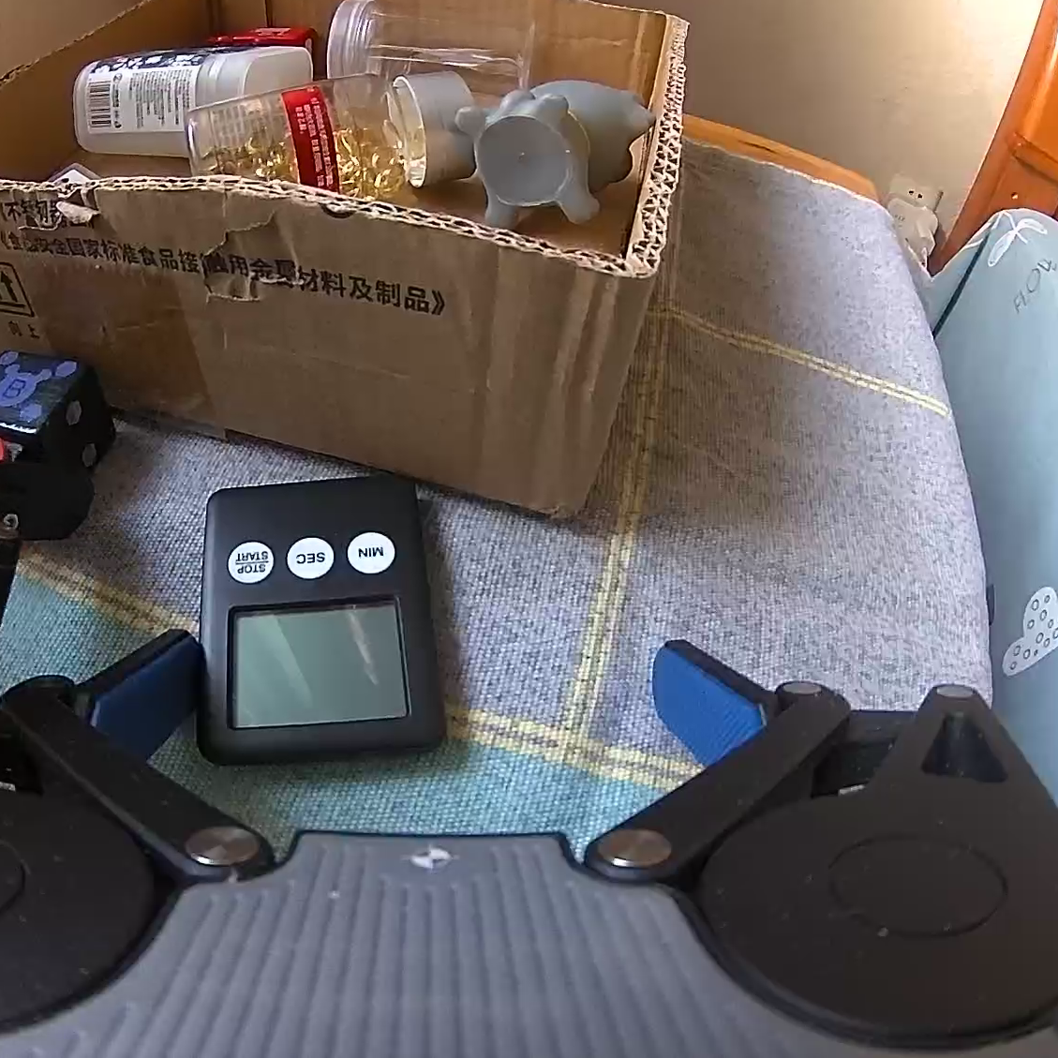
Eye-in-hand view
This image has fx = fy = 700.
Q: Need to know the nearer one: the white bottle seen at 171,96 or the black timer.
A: the black timer
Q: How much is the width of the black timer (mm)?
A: 51 millimetres
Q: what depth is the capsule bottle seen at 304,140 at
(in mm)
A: 190 millimetres
